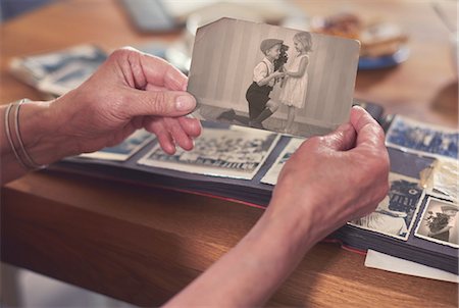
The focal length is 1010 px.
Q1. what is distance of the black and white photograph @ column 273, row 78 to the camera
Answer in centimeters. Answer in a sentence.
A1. The z-distance from the camera to the black and white photograph @ column 273, row 78 is 82.9 centimeters.

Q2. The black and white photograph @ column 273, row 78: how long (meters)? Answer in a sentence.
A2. The overall length of the black and white photograph @ column 273, row 78 works out to 0.133 meters.

